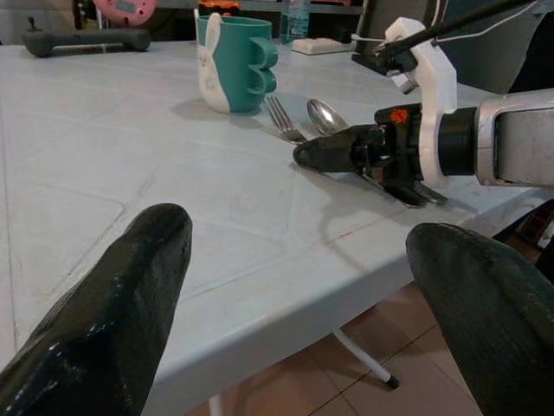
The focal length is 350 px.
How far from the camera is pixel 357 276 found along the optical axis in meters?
0.202

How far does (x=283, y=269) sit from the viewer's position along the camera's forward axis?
0.199 meters

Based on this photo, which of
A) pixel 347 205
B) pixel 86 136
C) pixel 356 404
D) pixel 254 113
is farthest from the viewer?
pixel 356 404

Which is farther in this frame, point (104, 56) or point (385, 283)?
point (104, 56)

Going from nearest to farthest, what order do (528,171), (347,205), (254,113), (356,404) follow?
(528,171), (347,205), (254,113), (356,404)

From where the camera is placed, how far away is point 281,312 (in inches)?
6.83

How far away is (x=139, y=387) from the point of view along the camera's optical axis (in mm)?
68

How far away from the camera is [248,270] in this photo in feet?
0.642

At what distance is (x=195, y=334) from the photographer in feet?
0.508

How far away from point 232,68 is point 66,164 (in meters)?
0.183

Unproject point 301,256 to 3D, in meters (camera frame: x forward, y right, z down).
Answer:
(0.210, 0.013, 0.030)

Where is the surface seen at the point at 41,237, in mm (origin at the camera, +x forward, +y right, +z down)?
(204, -139, 18)

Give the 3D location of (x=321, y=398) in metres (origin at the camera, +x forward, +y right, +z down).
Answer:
(0.862, 0.101, 0.471)

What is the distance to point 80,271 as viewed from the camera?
184mm

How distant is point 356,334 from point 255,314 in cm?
90.9

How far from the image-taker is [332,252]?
21.7 centimetres

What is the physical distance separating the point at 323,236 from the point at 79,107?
12.94 inches

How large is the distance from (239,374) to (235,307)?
33 millimetres

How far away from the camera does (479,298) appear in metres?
0.073

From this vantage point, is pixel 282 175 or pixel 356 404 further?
pixel 356 404

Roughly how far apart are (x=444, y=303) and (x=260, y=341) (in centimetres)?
10.7

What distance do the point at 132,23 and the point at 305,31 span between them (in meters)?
0.386
